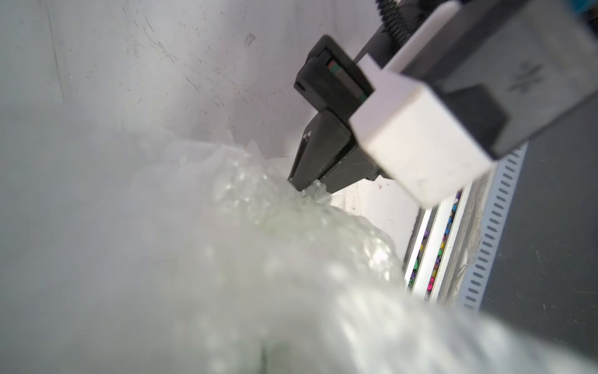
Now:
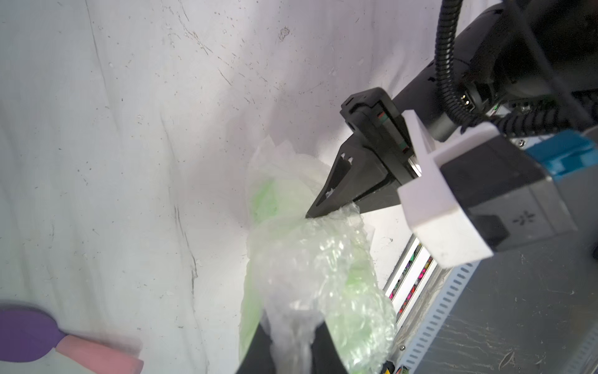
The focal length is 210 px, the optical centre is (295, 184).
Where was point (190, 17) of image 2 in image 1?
[155, 29]
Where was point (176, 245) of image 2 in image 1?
[137, 270]
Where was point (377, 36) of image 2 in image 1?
[341, 38]
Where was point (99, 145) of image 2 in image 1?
[52, 159]
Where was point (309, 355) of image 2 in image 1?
moved
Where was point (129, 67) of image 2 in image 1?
[90, 77]
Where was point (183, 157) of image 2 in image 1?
[147, 166]
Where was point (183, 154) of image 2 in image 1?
[146, 163]
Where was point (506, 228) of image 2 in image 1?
moved
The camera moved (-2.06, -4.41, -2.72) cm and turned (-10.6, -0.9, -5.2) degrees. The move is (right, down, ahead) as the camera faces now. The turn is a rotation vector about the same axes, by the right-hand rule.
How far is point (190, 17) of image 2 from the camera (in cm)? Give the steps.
In image 1: (155, 29)
Lens distortion: small, but non-square pixels can throw off triangulation
Estimated depth ≈ 22.4 cm
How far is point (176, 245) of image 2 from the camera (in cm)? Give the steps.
In image 1: (137, 270)
Lens distortion: small
Without the rotation = (137, 270) rotated by (10.6, 0.9, 5.2) degrees = (145, 213)
Parallax in y = 213 - 245 = -32 px
Pixels from centre = 213 - 184 = 29 px
Depth = (focal length × move down - pixels from centre × move ahead) / parallax = (210 × (-4.41) - 29 × (-2.72)) / (-32) = (-926.1 - (-78.88)) / (-32) = -847.22 / (-32) = 26.5 cm
